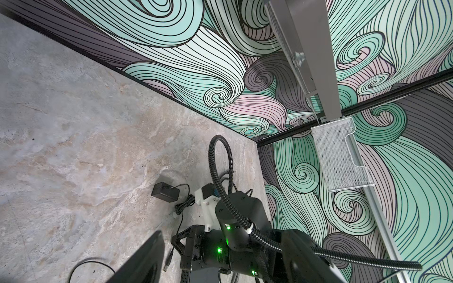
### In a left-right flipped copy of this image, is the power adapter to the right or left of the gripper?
Right

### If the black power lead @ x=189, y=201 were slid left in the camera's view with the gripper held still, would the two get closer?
No

